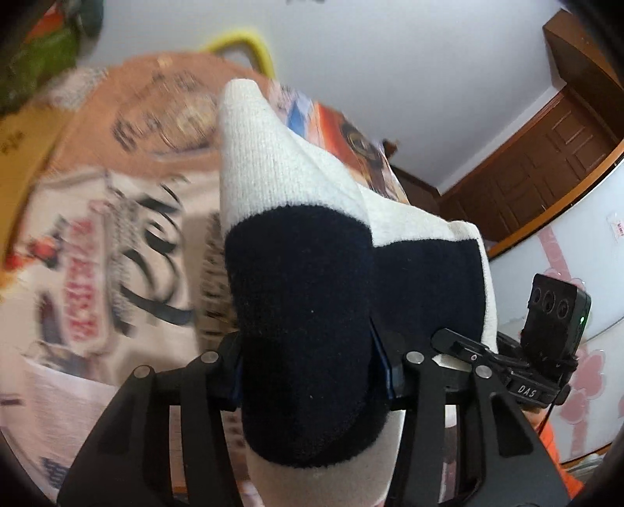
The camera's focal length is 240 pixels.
Where along the depth axis is the point at (x=288, y=351), counting from the camera in millimeters? Answer in JSON. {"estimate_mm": 81}
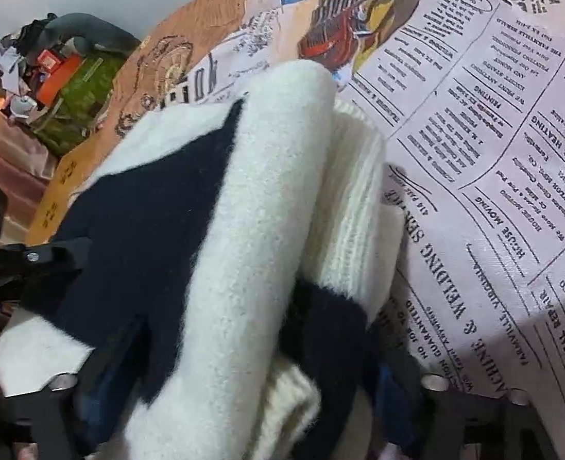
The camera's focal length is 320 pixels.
Where along the depth axis is the point at (x=199, y=444), counting from the camera in millimeters? Answer in JSON. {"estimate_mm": 62}
